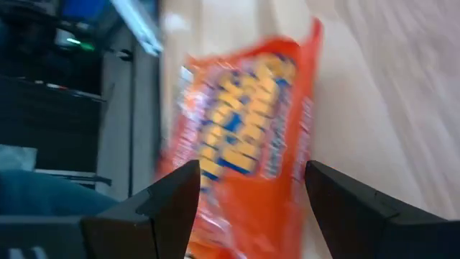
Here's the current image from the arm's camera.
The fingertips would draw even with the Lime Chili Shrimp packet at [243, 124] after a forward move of 3 centimetres.
